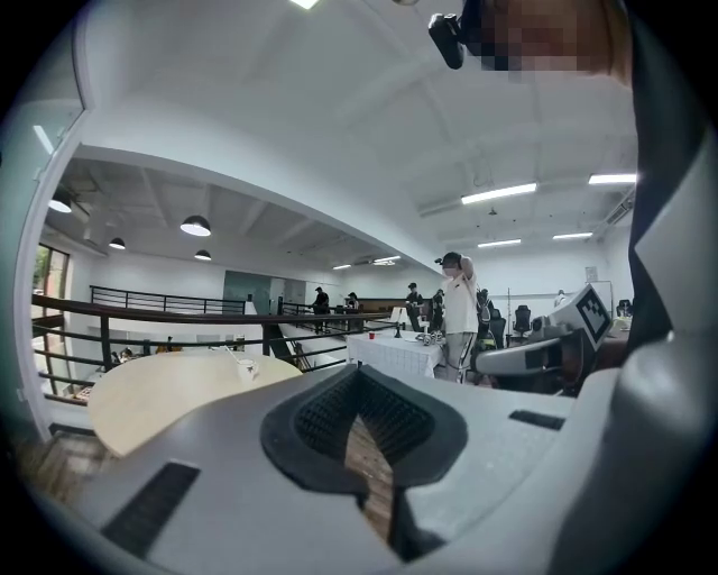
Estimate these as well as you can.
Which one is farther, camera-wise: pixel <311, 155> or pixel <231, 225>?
pixel <231, 225>
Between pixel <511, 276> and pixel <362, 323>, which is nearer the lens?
pixel <362, 323>
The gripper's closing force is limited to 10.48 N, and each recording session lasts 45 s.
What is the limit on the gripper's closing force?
The closing force is limited to 10.48 N.
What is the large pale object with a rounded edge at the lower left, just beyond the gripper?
A light wooden table
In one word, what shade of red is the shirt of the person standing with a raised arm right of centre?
White
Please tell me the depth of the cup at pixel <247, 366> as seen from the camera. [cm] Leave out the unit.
67
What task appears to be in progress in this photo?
Testing or demonstrating a gripper
